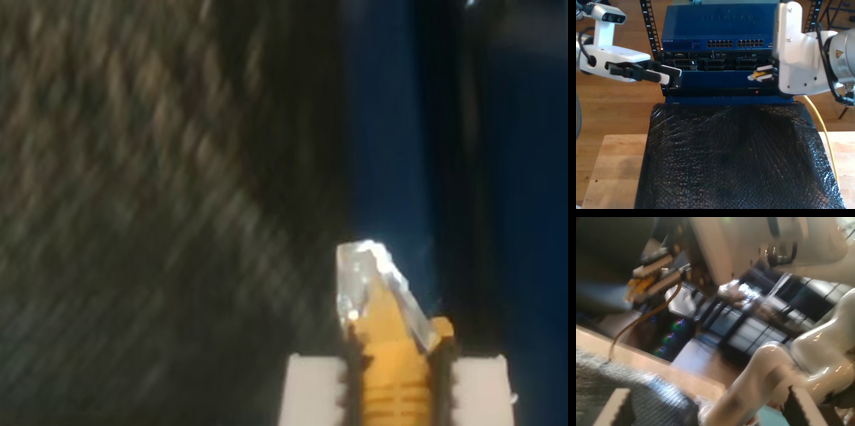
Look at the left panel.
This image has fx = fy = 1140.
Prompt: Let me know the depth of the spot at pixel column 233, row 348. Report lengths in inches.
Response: 19.9 in

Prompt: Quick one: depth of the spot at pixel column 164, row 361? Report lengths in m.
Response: 0.488 m

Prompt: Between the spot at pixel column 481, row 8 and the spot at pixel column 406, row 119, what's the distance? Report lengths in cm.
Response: 7.7 cm

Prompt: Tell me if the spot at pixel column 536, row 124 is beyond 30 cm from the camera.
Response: yes

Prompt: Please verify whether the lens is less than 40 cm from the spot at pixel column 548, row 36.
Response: no

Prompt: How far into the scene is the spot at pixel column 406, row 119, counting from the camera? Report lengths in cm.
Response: 63.4 cm

